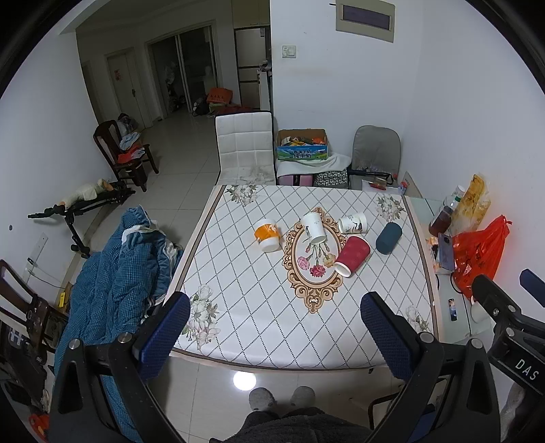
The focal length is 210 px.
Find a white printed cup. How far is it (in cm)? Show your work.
Location: (311, 220)
Endpoints: (308, 212), (318, 243)
Size in the image = √((318 − 308)² + (243 − 212)²) = 33 px
Real size ≈ 10.9 cm
Distance = focal length × real size ÷ size in the image = 210 × 10.9 ÷ 33 = 69.4 cm
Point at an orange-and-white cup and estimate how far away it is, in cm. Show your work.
Location: (267, 235)
Endpoints: (256, 239), (277, 231)
Size in the image = √((277 − 256)² + (239 − 231)²) = 22 px
Real size ≈ 7.1 cm
Distance = focal length × real size ÷ size in the image = 210 × 7.1 ÷ 22 = 67.8 cm
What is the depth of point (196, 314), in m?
0.56
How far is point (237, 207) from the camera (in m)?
0.84
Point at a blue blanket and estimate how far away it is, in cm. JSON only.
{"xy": [118, 283], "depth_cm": 85.8}
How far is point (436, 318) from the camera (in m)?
0.49
